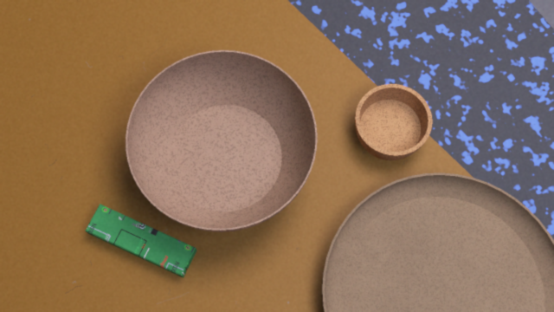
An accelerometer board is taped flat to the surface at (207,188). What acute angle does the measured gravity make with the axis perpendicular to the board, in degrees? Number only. 0
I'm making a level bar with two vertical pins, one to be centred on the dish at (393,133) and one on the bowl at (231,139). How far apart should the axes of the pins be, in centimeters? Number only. 14.2
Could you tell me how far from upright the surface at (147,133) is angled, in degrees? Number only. 31
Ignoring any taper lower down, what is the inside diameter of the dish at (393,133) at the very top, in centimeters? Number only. 5.7
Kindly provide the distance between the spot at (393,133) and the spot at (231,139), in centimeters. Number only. 13.7
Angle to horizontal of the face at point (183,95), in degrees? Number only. 54
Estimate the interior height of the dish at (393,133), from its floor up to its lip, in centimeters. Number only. 2.0
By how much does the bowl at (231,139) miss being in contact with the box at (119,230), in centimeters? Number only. 2.0
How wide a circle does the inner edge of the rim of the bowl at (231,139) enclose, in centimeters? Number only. 14.6
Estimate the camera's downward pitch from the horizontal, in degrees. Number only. 71
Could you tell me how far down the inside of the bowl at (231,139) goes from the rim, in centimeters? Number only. 4.9
